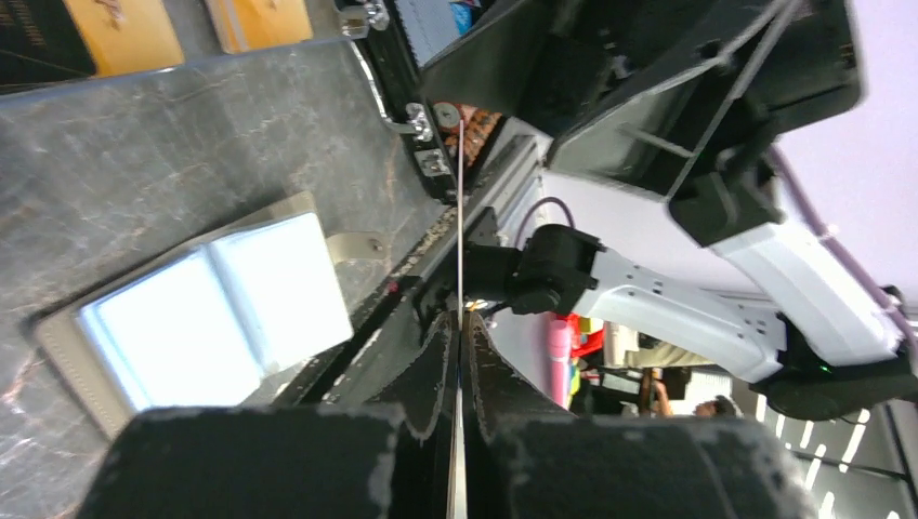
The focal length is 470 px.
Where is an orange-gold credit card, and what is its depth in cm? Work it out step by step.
Pixel: (259, 24)
Endpoints: (215, 27), (311, 27)
Size in pixels = 311 - 215 = 96 px
Actual size ≈ 5.5 cm
Depth = focal length × actual size / size in pixels = 470 × 5.5 / 96 = 26.9 cm
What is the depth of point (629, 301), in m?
0.45
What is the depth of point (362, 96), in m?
0.38
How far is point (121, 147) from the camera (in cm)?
22.3
